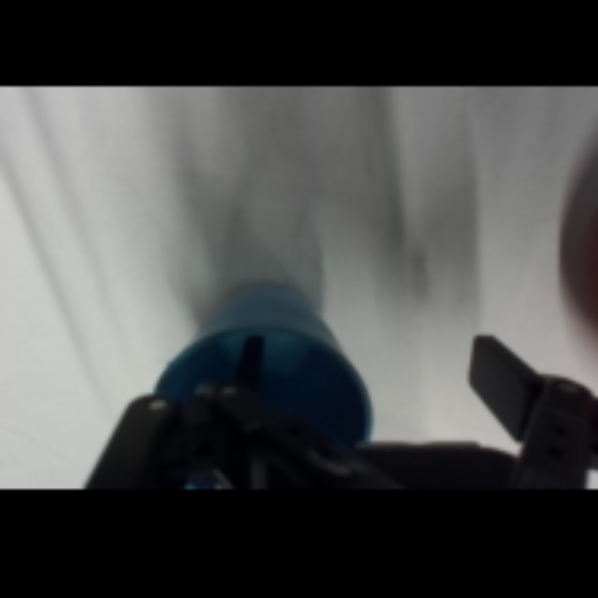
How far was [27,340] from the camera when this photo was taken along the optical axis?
0.698 ft

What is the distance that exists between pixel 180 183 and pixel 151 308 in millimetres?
68

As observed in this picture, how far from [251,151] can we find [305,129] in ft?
0.09

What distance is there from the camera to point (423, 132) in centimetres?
18.0

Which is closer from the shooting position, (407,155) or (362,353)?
(407,155)

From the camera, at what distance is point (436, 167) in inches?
7.30

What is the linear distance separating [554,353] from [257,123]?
0.670 ft

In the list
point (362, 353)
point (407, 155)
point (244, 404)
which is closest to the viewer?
point (244, 404)

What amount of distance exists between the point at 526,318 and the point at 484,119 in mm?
108

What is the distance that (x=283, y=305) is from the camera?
0.17 m

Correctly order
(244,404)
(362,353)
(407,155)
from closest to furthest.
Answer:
(244,404) → (407,155) → (362,353)

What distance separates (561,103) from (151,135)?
19.0cm

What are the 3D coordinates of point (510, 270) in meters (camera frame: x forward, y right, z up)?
(0.203, 0.111, 0.015)

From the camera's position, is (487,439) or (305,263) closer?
(305,263)

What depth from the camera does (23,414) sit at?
0.23m

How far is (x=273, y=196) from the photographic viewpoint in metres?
0.19

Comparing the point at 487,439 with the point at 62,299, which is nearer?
the point at 62,299

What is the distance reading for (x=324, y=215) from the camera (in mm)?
192

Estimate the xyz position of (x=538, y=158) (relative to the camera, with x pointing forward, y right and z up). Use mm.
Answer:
(185, 116, 68)

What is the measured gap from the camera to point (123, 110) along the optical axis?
0.17m

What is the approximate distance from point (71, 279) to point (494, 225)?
0.22 m

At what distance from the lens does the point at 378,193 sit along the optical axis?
0.19m

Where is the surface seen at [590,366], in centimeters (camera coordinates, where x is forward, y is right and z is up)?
(22.3, 16.8, -3.9)
